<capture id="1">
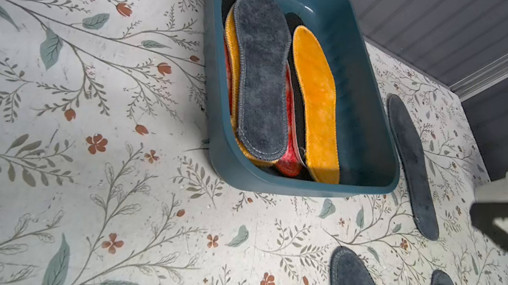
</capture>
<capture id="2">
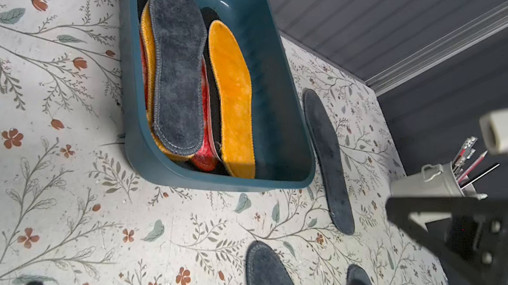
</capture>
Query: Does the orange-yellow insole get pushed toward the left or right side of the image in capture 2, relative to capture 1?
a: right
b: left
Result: b
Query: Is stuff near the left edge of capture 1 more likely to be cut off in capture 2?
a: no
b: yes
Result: b
